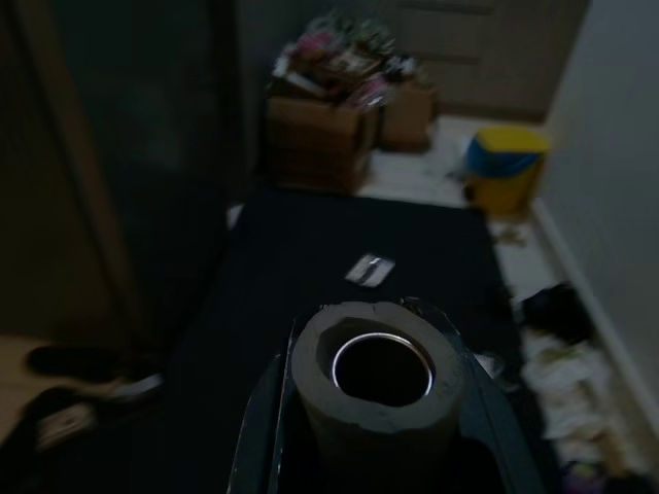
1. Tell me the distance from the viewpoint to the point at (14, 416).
About 0.871 m
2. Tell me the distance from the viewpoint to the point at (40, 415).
About 0.869 m
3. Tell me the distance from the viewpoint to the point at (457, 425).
About 0.064 m
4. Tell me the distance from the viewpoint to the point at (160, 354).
About 0.966 m
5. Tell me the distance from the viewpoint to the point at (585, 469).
About 0.789 m
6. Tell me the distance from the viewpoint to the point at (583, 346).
About 1.019 m
